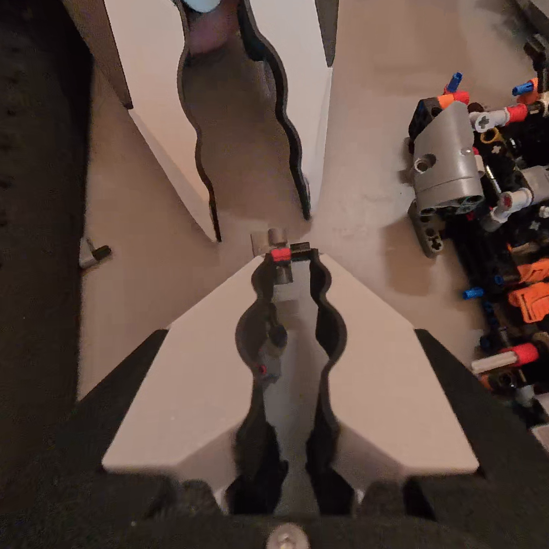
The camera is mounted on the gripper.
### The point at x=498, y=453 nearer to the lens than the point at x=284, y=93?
yes

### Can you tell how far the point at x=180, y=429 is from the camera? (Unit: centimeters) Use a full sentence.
The camera sees the point at x=180, y=429 at a depth of 6.9 centimeters.

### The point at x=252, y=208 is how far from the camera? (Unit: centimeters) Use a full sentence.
Seen from the camera, the point at x=252, y=208 lies at a depth of 20.1 centimeters.

